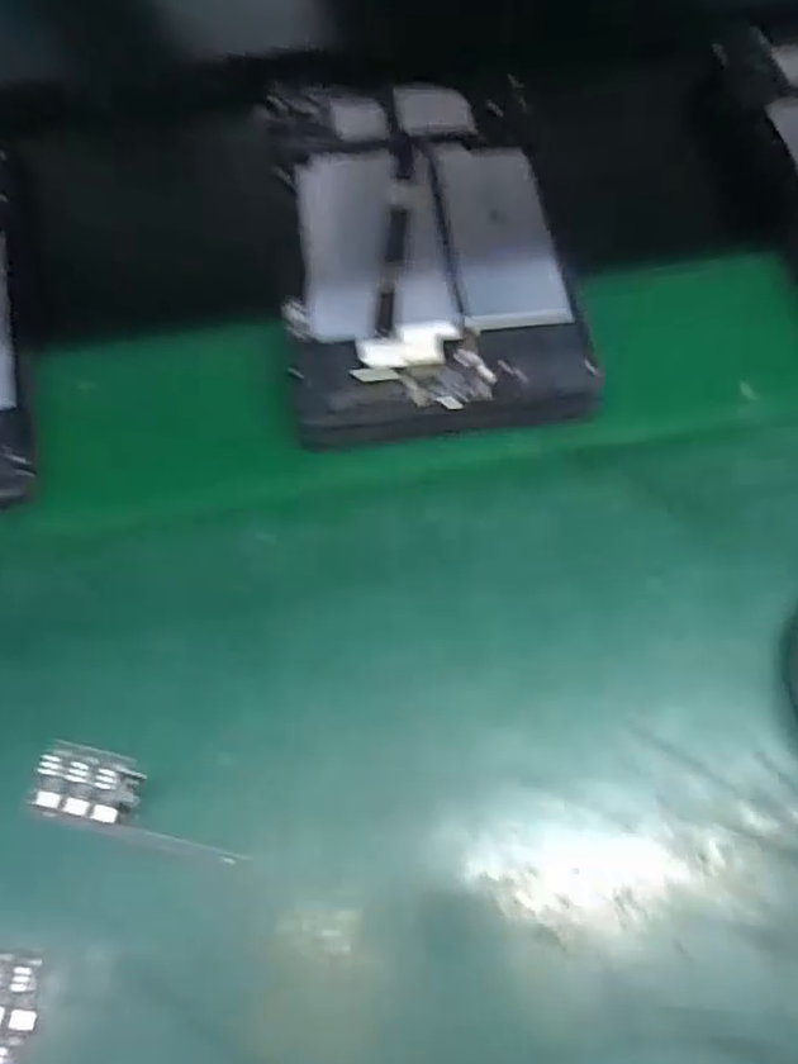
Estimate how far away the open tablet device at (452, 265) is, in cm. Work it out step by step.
Edge pixels: (431, 84), (431, 435)
Physical size ≈ 19.0 cm
Size in the image = 435 - 84 = 351 px
Focal length ≈ 790 px
Distance = focal length * physical size / size in the image = 790 * 19.0 / 351 = 42.8 cm
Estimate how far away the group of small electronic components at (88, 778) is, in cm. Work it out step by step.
Edge pixels: (34, 773), (141, 797)
Physical size ≈ 4.4 cm
Size in the image = sqrt((141 - 34)^2 + (797 - 773)^2) = 110 px
Distance = focal length * physical size / size in the image = 790 * 4.4 / 110 = 31.6 cm
